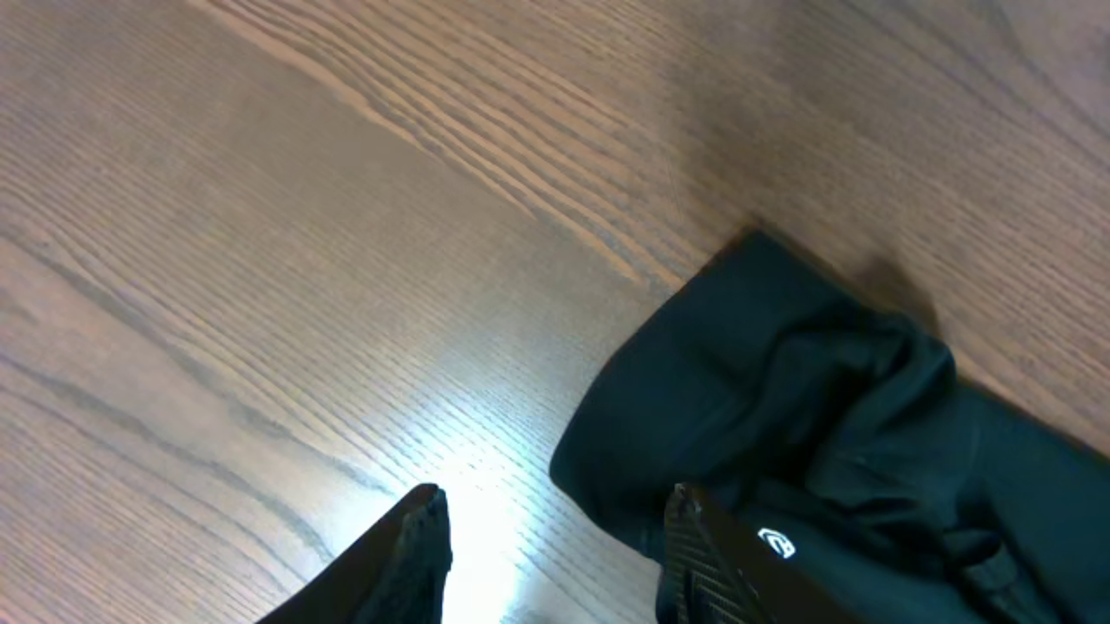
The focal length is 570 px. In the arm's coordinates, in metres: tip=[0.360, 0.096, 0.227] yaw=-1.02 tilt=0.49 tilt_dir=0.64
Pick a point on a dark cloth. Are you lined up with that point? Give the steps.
Dark cloth: pixel (781, 397)
Going straight down, the gripper lands at: (576, 383)
Offset right in the picture ≈ 0.112 m
Offset up in the picture ≈ -0.004 m
Picture right, in the arm's axes = (cos(yaw), sin(yaw)) = (cos(-1.02), sin(-1.02)) = (0.523, -0.852)
Picture up, in the arm's axes = (-sin(yaw), cos(yaw)) = (0.852, 0.523)
Move = offset right × picture right + offset up × picture up = 0.112 × (0.523, -0.852) + (-0.004) × (0.852, 0.523) = (0.055, -0.098) m
New position = tip + move = (0.360, 0.096) + (0.055, -0.098) = (0.415, -0.002) m
Distance to move = √(0.055² + (-0.098)²) = 0.112 m
Lined up (within 0.02 m)? 0.112 ≥ 0.02, so no
